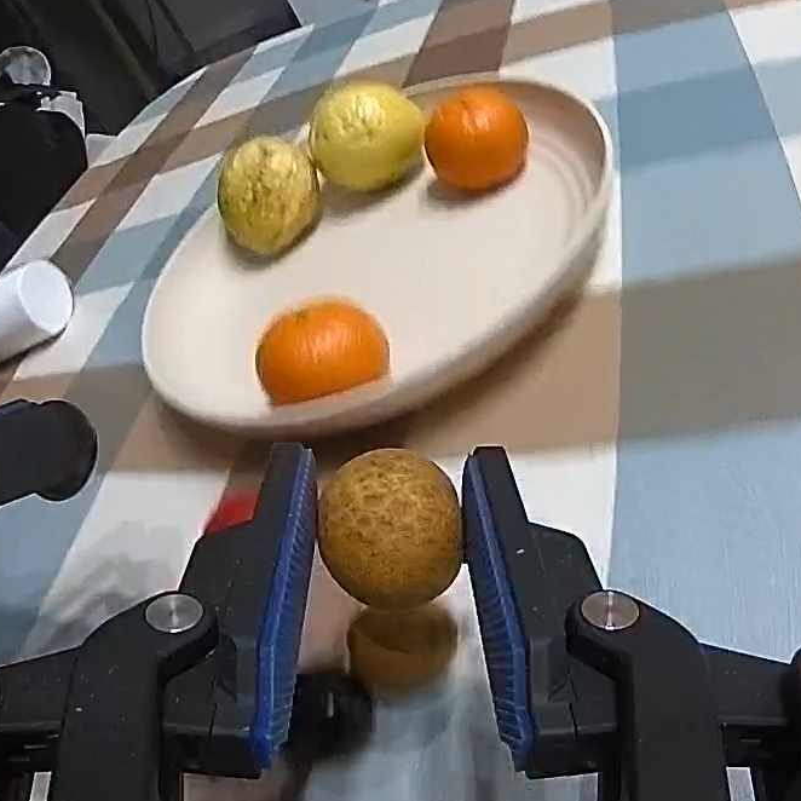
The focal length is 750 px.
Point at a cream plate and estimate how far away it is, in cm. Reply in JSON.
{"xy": [546, 290], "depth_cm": 22.3}
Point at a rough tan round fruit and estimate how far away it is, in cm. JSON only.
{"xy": [391, 526], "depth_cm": 11.8}
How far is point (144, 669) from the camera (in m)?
0.066
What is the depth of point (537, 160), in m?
0.310
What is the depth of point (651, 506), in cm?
18.0
